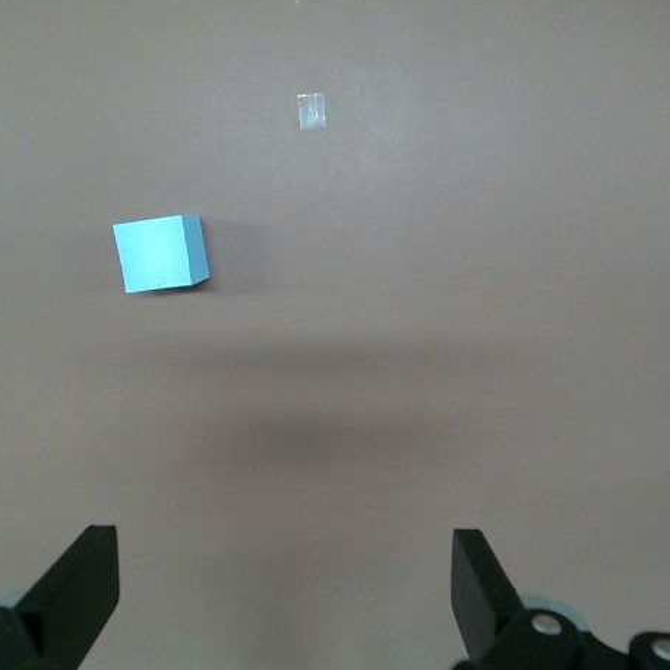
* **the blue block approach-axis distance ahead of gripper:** 33 cm
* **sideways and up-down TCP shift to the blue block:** left by 13 cm and up by 10 cm
